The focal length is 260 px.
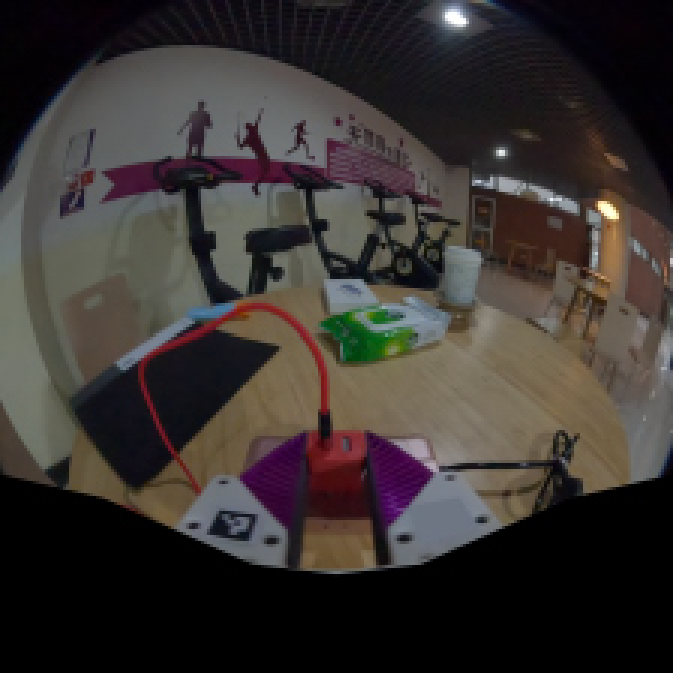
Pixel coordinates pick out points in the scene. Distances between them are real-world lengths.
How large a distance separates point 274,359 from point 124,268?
1.55 meters

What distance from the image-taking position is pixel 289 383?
34.4 cm

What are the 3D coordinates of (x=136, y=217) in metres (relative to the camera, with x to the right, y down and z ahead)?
(-1.264, -0.743, 1.150)

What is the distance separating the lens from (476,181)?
18.312 feet

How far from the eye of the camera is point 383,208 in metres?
2.97

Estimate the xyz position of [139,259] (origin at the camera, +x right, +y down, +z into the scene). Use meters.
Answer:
(-1.271, -0.488, 1.277)

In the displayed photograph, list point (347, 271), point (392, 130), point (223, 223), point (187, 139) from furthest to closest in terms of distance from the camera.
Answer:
point (392, 130), point (347, 271), point (223, 223), point (187, 139)

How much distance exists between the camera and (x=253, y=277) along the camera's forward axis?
44.37 inches

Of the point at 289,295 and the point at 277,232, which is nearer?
the point at 289,295

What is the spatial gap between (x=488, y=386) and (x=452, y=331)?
176 millimetres

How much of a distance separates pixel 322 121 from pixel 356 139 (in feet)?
2.12

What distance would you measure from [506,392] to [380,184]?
322.1 centimetres

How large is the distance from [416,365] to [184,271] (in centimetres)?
176.6

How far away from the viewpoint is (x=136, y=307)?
53.12 inches

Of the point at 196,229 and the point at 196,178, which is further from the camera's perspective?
the point at 196,229

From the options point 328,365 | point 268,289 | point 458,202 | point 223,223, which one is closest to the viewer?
point 328,365

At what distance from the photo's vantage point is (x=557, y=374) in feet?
1.12

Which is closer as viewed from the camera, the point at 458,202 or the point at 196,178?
the point at 196,178

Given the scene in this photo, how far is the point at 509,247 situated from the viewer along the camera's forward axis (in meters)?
5.85

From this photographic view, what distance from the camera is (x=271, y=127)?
1666mm

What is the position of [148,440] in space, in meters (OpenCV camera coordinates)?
(-0.209, 0.116, 0.217)

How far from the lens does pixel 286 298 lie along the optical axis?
25.41 inches

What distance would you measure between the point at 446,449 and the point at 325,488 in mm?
144
